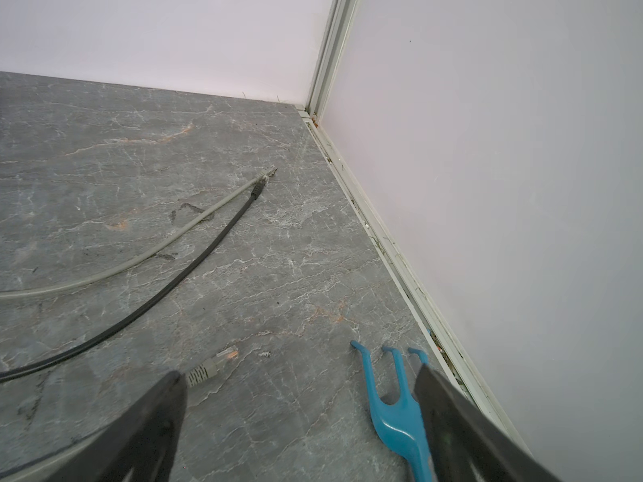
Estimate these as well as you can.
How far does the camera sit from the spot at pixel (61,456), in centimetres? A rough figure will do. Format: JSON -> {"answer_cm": 17}
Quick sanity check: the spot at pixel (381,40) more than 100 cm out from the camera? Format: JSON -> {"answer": false}
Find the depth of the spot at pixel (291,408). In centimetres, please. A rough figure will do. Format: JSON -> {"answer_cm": 23}
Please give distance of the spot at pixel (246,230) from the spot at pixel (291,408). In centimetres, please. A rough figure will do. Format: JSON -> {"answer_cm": 19}
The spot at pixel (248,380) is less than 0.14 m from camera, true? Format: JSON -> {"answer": false}
